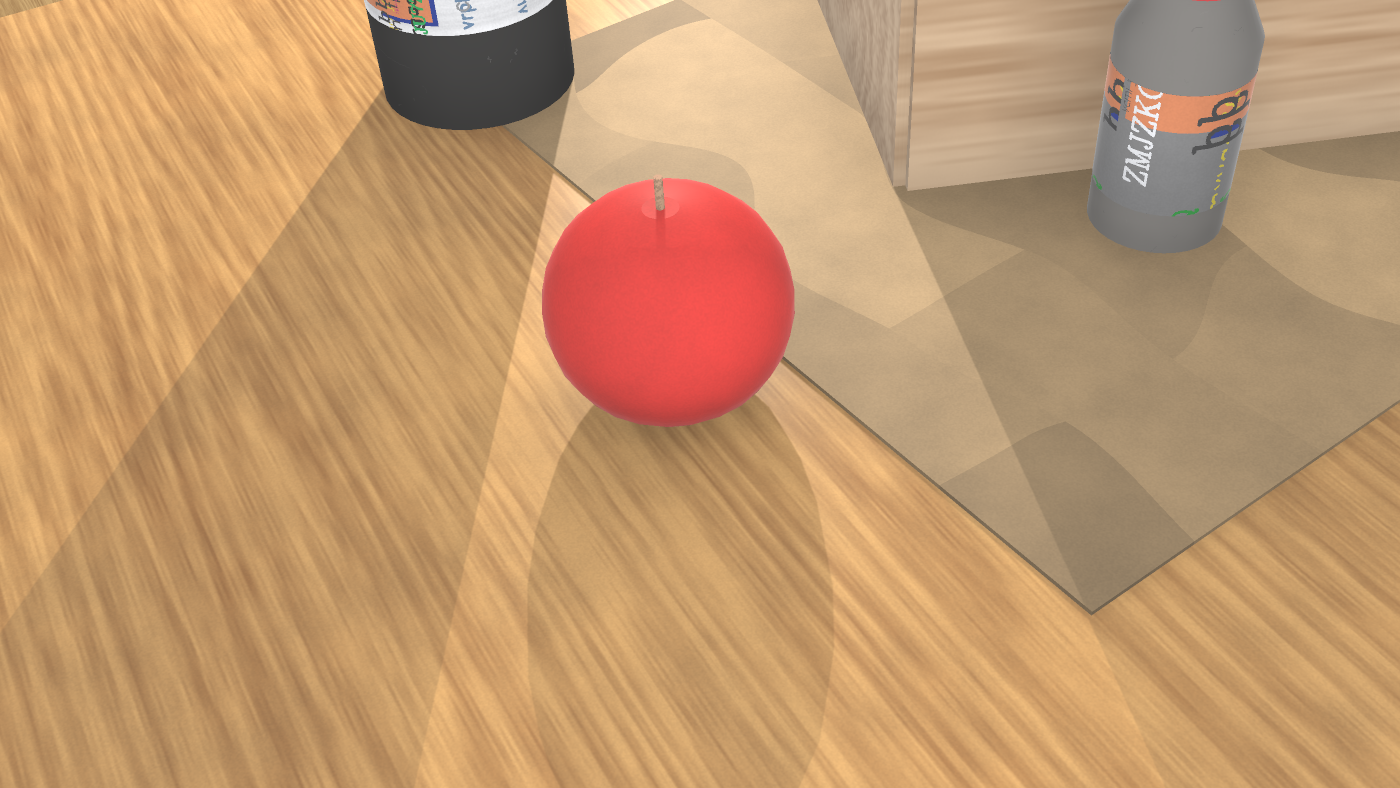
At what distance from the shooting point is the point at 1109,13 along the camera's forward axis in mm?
486

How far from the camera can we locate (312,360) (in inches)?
18.69

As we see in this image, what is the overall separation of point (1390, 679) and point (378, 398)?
0.961ft

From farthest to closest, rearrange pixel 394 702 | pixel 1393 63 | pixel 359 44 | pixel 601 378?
pixel 359 44 > pixel 1393 63 > pixel 601 378 > pixel 394 702

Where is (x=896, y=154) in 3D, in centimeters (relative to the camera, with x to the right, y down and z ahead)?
(6.8, -8.3, 51.7)

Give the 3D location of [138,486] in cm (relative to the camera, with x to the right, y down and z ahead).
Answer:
(-16.5, 2.7, 43.7)

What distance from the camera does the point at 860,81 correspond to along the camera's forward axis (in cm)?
55.9

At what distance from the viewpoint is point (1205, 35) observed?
44.0 cm

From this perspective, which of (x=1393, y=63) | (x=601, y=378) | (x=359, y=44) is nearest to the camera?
(x=601, y=378)

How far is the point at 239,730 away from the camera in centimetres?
37.2

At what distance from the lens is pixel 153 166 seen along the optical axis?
0.56 metres

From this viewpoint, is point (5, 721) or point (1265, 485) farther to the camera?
point (1265, 485)

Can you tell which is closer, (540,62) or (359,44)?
(540,62)

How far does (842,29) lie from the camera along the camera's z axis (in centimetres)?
58.1

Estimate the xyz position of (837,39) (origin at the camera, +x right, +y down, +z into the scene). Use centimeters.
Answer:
(5.5, -14.1, 59.4)

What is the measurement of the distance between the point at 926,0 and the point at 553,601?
0.741 feet

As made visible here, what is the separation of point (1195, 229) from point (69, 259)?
0.38m

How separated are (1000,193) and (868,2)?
8.2 cm

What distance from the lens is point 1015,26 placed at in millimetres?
485

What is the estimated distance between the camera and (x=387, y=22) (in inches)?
21.51

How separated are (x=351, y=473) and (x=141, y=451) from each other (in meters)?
0.07

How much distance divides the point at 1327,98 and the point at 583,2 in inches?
11.88
